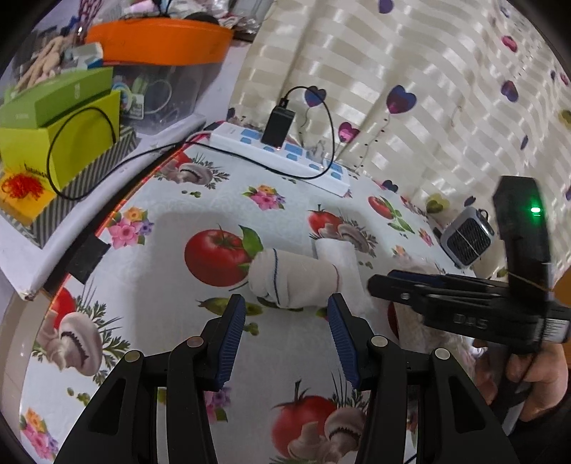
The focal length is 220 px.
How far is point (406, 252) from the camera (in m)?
0.355
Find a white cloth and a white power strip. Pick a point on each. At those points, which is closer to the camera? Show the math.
White cloth: at (288, 279), depth ≈ 17.5 cm
White power strip: at (294, 160), depth ≈ 35.1 cm
Comparison: 17.5 < 35.1
Answer: white cloth
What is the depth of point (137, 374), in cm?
5.4
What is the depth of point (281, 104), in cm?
31.6
